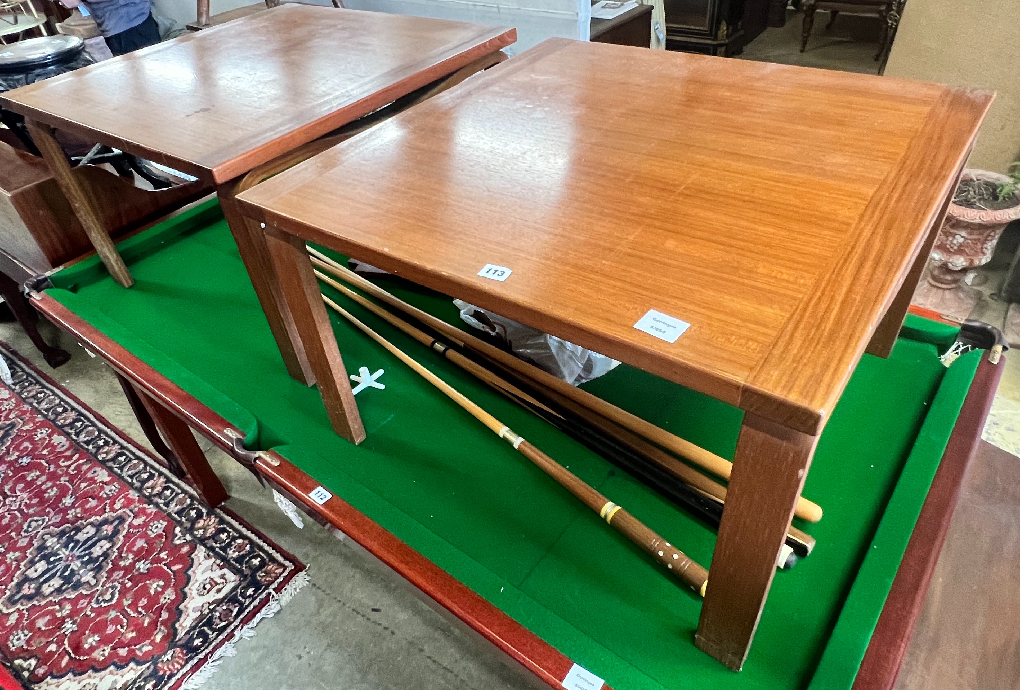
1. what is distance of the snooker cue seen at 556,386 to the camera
roughly 1.71 m
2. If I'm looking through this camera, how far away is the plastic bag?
roughly 1.83 m
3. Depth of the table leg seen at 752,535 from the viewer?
roughly 1.05 m
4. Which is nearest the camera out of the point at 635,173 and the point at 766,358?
the point at 766,358
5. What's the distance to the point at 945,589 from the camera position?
roughly 1.53 m
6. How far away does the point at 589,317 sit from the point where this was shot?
roughly 1.04 m
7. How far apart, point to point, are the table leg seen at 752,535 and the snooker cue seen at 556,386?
roughly 0.71 m
